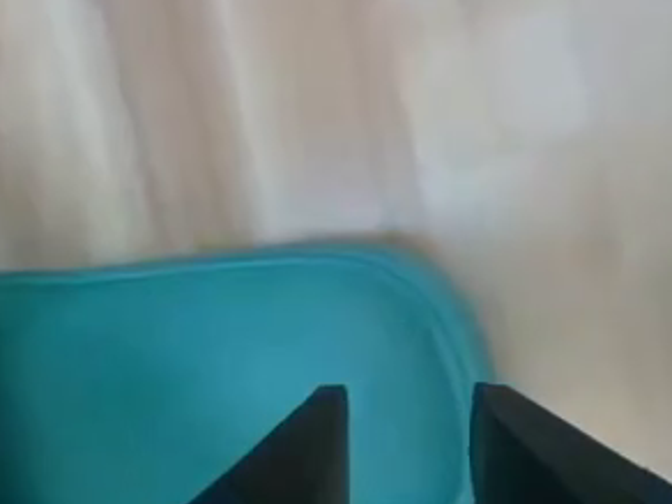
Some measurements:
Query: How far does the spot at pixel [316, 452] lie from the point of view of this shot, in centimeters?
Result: 8cm
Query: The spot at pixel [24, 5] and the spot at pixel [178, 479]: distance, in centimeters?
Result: 15cm
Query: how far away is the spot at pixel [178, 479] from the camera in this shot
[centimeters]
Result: 21cm
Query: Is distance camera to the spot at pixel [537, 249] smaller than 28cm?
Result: yes
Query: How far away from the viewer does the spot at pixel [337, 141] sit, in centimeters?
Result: 20cm
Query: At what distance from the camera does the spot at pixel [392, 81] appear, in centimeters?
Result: 19cm
